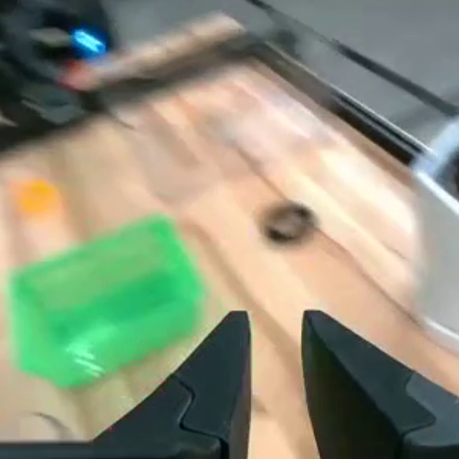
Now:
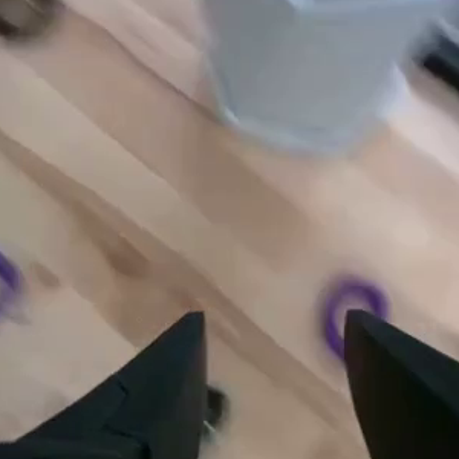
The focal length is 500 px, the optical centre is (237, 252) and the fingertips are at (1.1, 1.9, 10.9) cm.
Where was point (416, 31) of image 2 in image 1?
out of view
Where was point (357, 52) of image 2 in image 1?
out of view
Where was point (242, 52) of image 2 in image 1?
[448, 276]
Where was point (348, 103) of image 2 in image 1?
out of view
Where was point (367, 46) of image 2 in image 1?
out of view
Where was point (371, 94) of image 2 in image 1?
out of view
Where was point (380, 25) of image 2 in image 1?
out of view
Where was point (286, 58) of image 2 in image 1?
out of view
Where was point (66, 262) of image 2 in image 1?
[276, 401]
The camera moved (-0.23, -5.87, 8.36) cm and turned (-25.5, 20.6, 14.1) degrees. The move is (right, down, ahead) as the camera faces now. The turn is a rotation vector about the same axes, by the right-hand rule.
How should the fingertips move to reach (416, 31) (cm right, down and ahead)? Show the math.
In image 1: out of view, so can't triangulate
Depth by eye ~ 23.0 cm
Right of the camera = (x - centre x) * depth / focal length = (416 - 237) * 23.0 / 500 = 8.2 cm
Down from the camera = (y - centre y) * depth / focal length = (31 - 252) * 23.0 / 500 = -10.2 cm
From the fingertips = (right, down, depth) - fingertips = (8.2, -10.2, 23.0) - (1.1, 1.9, 10.9) = (7.1, -12.1, 12.1) cm
Between the fingers? no
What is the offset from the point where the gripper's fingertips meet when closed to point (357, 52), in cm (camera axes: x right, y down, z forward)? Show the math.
In image 1: out of view, so can't triangulate
Depth by eye ~ 23.9 cm
Right of the camera = (x - centre x) * depth / focal length = (357 - 237) * 23.9 / 500 = 5.7 cm
Down from the camera = (y - centre y) * depth / focal length = (52 - 252) * 23.9 / 500 = -9.6 cm
From the fingertips = (right, down, depth) - fingertips = (5.7, -9.6, 23.9) - (1.1, 1.9, 10.9) = (4.6, -11.5, 13.0) cm
Between the fingers? no
